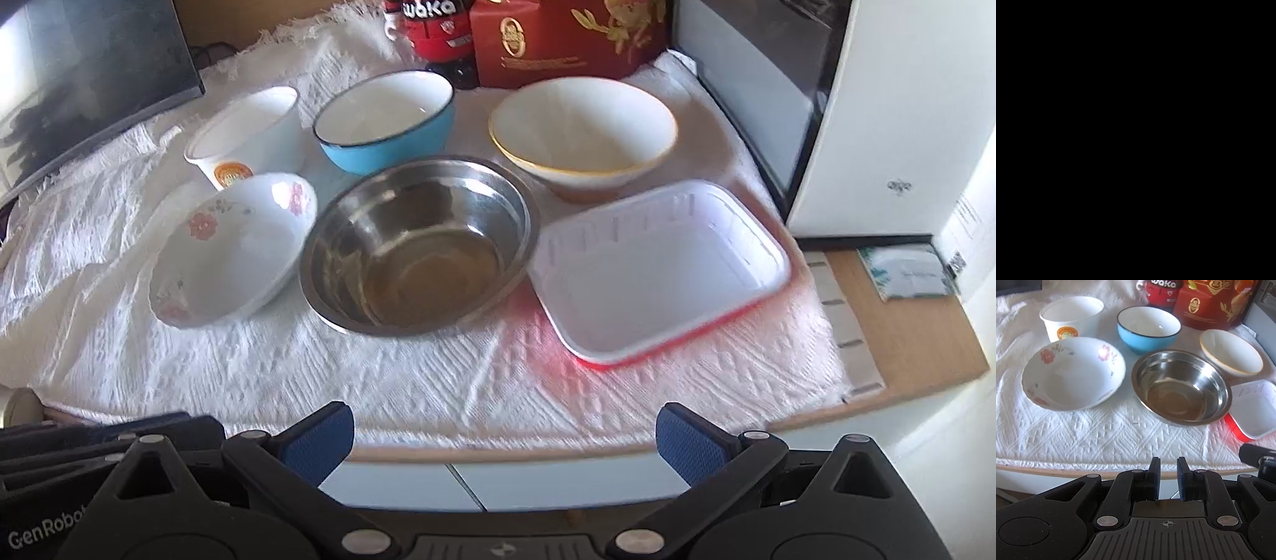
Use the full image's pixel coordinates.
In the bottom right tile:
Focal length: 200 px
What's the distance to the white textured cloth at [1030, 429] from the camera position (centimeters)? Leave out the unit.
30.1
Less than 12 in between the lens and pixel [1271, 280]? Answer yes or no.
No
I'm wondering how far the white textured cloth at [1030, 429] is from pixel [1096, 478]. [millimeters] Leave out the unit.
257
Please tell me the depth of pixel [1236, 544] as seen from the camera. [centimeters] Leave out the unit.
4.6
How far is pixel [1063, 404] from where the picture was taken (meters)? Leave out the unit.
0.329
